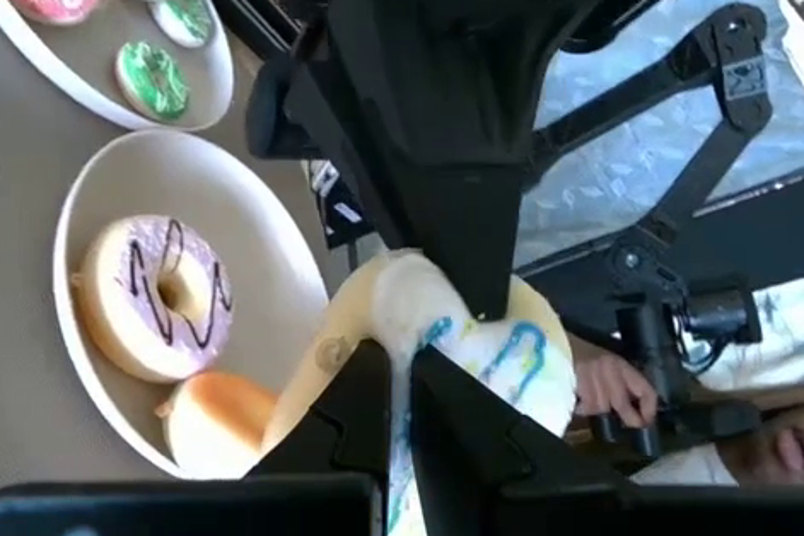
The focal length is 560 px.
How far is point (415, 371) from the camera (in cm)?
9.2
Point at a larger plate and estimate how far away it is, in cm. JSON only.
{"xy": [159, 171], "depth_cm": 32.3}
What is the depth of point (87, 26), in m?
0.334
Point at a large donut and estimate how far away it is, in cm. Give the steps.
Pixel: (152, 282)
Edge pixels: (107, 227), (201, 367)
Size in pixels = √((201 − 107)² + (367 − 227)²) = 169 px
Real size ≈ 8.1 cm
Distance from the camera = focal length × real size / size in pixels = 560 × 8.1 / 169 = 26.8 cm
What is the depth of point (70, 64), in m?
0.310
